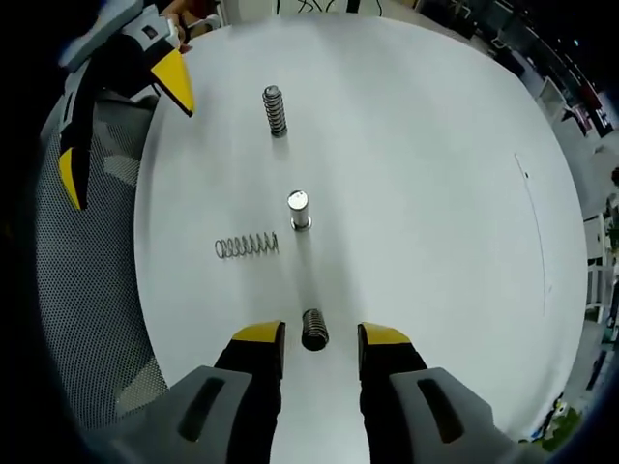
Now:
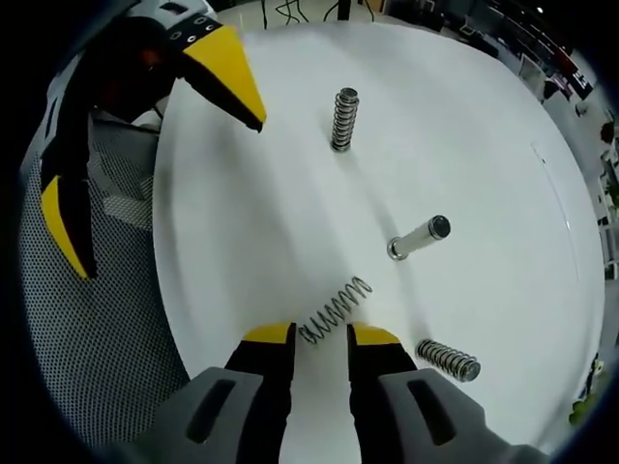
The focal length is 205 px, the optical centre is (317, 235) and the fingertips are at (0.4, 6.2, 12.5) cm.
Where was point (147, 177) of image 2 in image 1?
[140, 144]
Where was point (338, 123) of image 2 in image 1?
[269, 113]
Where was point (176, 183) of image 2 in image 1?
[160, 151]
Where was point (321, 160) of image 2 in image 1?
[261, 143]
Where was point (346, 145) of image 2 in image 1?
[281, 132]
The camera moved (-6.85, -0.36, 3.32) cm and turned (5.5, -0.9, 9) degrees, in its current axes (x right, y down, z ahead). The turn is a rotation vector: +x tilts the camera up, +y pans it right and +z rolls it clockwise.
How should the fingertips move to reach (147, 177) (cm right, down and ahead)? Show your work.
Match in image 1: (140, 144)
Lens distortion: too large to triangulate
Depth by eye ≈ 16.5 cm
Right of the camera ≈ -19.1 cm
Down from the camera ≈ -6.6 cm
From the fingertips = (right, down, depth) − fingertips = (-19.1, -6.6, 16.5) − (0.4, 6.2, 12.5) = (-19.5, -12.8, 4.0) cm
Between the fingers? no
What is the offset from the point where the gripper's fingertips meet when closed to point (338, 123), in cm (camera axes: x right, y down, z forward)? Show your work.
Match in image 1: (269, 113)
Lens distortion: too large to triangulate
Depth by eye ≈ 13.2 cm
Right of the camera ≈ 1.5 cm
Down from the camera ≈ -8.1 cm
From the fingertips = (right, down, depth) − fingertips = (1.5, -8.1, 13.2) − (0.4, 6.2, 12.5) = (1.1, -14.3, 0.7) cm
Between the fingers? no
